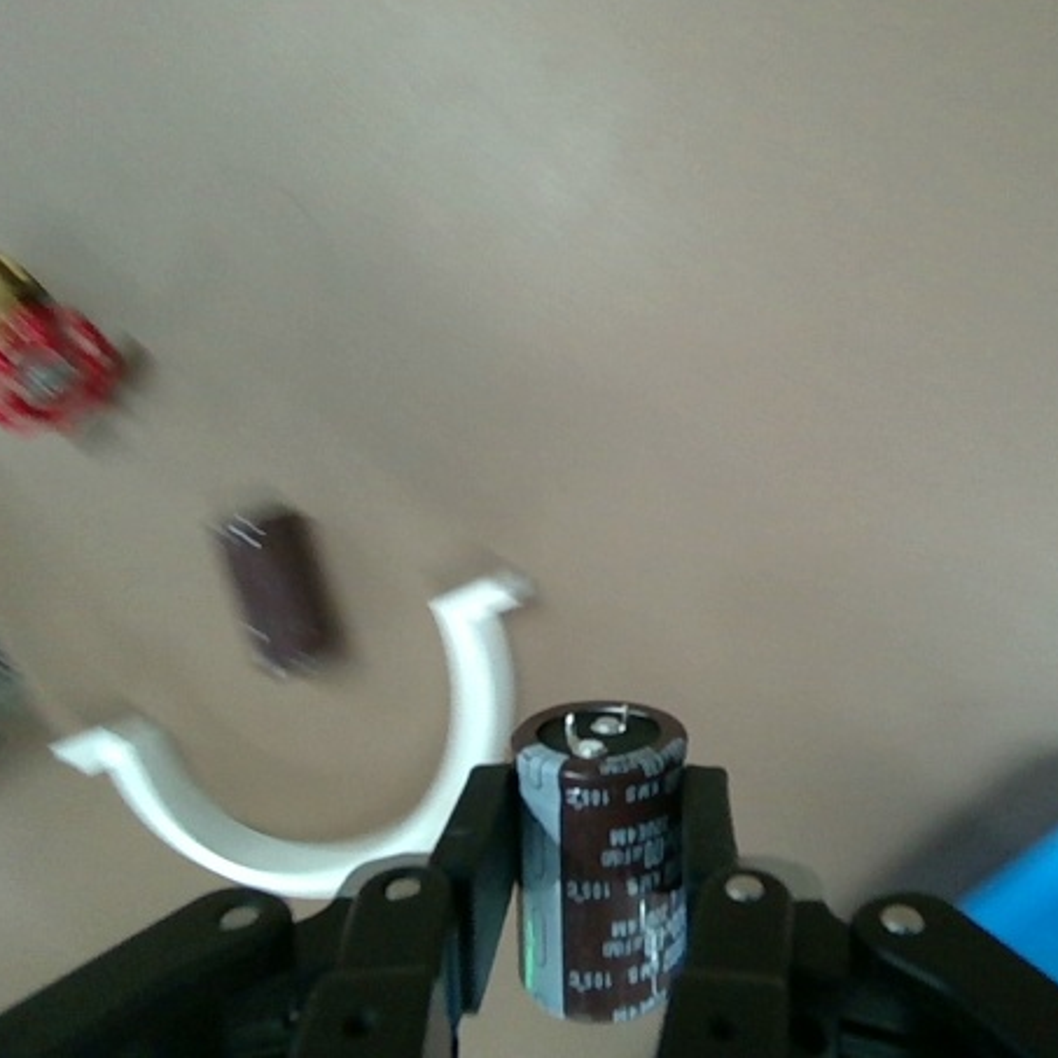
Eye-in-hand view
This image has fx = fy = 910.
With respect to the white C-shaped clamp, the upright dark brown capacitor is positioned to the right in the frame.
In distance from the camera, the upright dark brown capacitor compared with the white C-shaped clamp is closer.
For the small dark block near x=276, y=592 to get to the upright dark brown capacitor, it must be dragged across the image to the right.
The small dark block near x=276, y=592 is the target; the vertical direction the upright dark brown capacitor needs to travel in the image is up.
